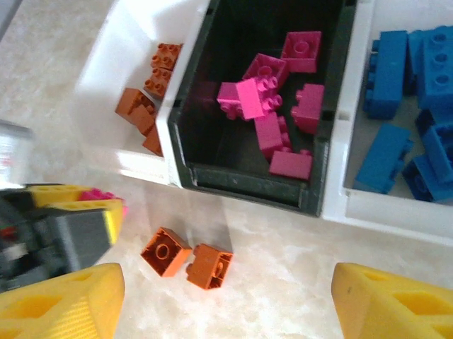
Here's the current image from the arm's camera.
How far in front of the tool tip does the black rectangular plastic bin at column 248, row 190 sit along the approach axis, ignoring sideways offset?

Approximately 12.5 centimeters

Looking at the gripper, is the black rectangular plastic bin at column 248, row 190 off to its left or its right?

Right

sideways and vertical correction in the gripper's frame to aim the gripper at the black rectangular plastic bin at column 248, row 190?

1.7 centimeters to the right / 3.7 centimeters down

